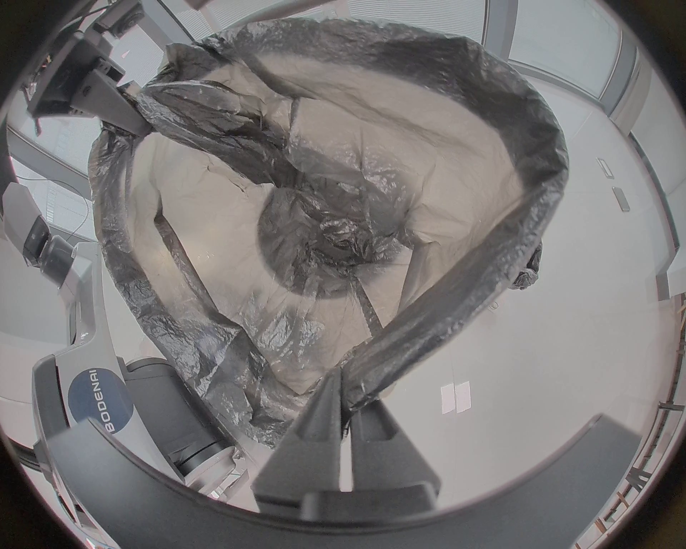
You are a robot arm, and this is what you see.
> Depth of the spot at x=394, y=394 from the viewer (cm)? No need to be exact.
It's about 37 cm away.
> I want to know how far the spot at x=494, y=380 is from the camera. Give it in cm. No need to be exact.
I'd estimate 32 cm.
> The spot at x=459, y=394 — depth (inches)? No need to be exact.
13 in, roughly.
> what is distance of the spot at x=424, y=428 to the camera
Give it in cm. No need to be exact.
The depth is 33 cm.
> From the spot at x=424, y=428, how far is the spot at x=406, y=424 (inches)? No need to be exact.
Close to 2 in.
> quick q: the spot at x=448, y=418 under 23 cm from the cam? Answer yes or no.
No.
